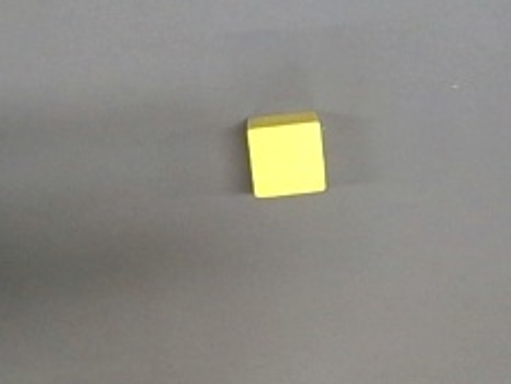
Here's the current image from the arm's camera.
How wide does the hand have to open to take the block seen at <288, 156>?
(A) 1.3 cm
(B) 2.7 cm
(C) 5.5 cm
C
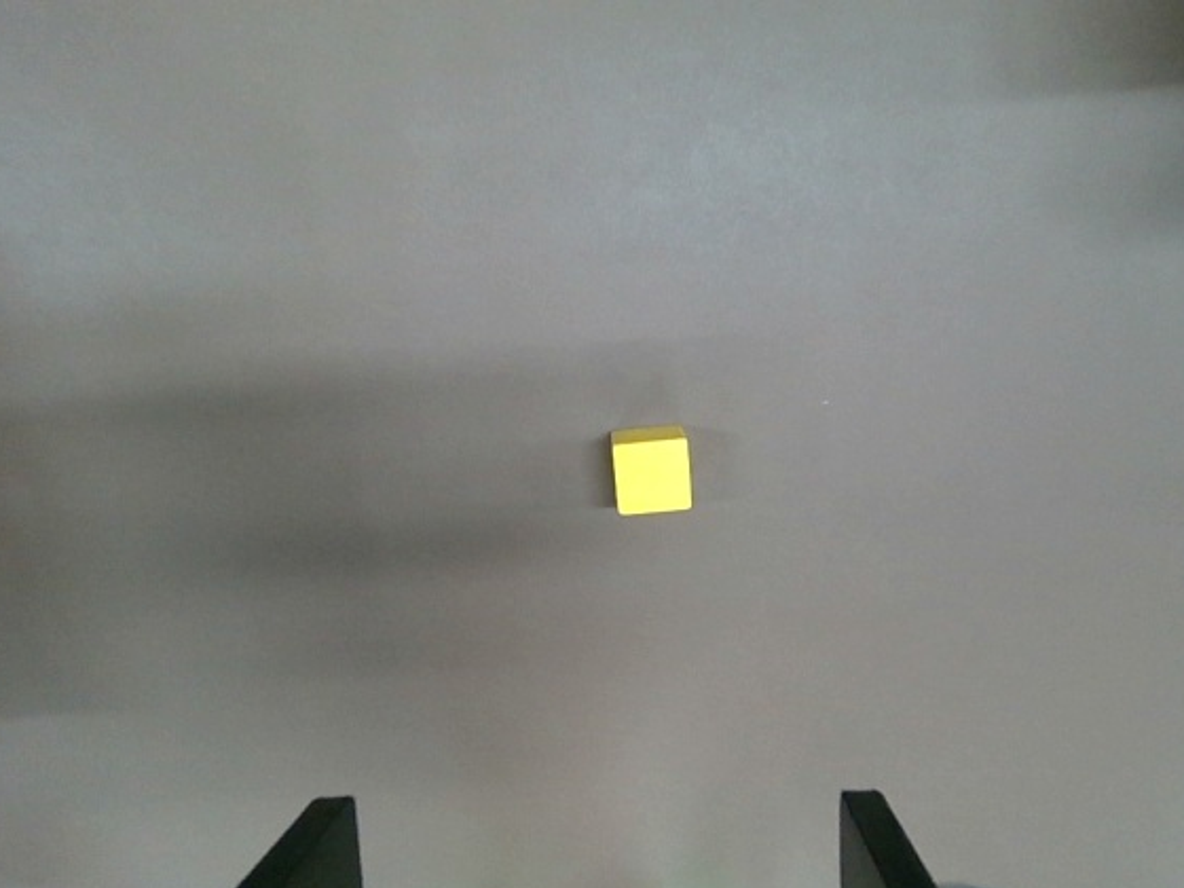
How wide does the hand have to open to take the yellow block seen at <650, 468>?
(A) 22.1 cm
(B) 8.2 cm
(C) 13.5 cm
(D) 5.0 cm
D
